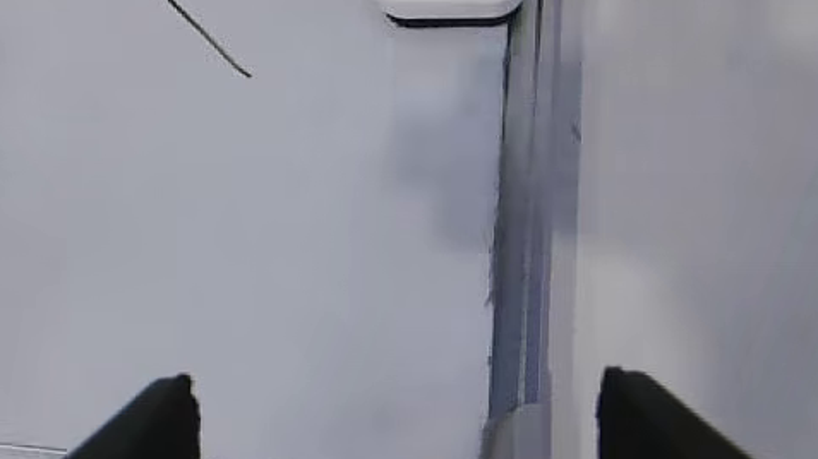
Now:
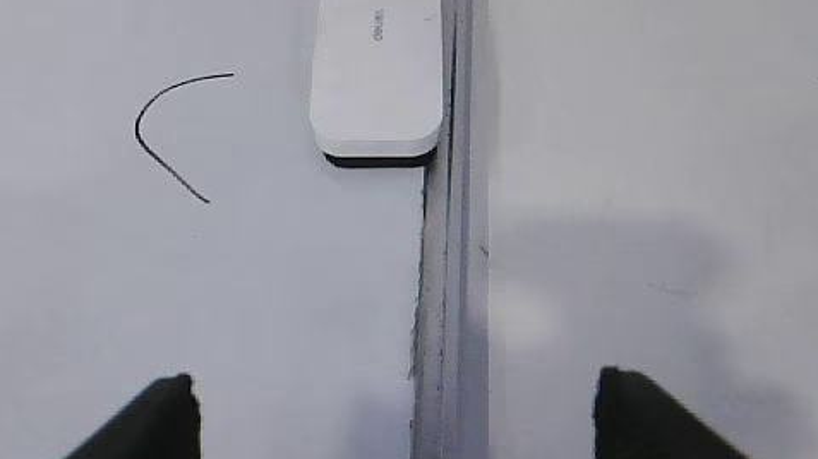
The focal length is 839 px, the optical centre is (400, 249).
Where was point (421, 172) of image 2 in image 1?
[502, 33]
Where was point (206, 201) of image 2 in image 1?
[245, 74]
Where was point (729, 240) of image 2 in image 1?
out of view
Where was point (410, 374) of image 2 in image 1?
[489, 301]
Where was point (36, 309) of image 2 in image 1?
[70, 211]
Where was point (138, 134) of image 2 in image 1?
out of view
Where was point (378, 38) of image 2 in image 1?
out of view
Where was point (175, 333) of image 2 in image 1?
[225, 243]
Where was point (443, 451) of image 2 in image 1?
[524, 395]
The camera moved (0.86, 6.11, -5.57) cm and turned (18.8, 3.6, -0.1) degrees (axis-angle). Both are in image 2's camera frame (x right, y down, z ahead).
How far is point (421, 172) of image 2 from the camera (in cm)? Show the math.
Same point in image 1: (502, 33)
Lens distortion: small
Corrected for the turn = (502, 33) rotated by (-18.8, -3.6, 0.1) degrees = (446, 314)
Shift in y = 314 - 172 = 142 px
Pixels from centre = 314 - 249 = 65 px
Depth = (focal length * move down - pixels from centre * move ahead) / shift = (839 * 6.11 - 65 * (-5.57)) / 142 = (5126.29 - (-362.05)) / 142 = 5488.34 / 142 = 38.7 cm
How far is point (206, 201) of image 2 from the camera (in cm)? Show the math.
Same point in image 1: (245, 74)
Lens distortion: small
Corrected for the turn = (245, 74) rotated by (-18.8, -3.6, 0.1) degrees = (192, 352)
Shift in y = 352 - 201 = 151 px
Pixels from centre = 352 - 249 = 103 px
Depth = (focal length * move down - pixels from centre * move ahead) / shift = (839 * 6.11 - 103 * (-5.57)) / 151 = (5126.29 - (-573.71)) / 151 = 5700 / 151 = 37.7 cm
